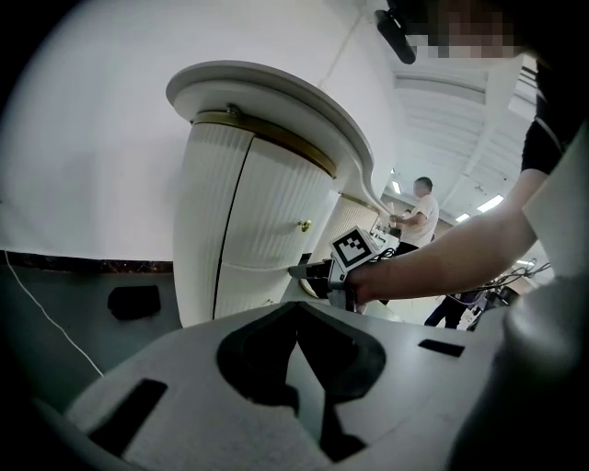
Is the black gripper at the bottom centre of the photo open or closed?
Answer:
The gripper is closed, with its tips together.
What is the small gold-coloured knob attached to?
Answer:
The white ribbed cabinet
What distance is there between point (295, 220) and point (178, 230)? Give it in centimetres.
Answer:
26.3 cm
Taking depth into account, what's the distance between point (212, 234) and the dressing table at (207, 212)? Give it in centimetres.
Answer:
4.0 cm
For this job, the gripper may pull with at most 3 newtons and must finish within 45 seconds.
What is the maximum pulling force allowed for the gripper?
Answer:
The maximum pulling force allowed is 3 newtons.
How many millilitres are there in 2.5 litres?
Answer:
2,500 millilitres
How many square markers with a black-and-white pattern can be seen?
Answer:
There is one patterned square marker.
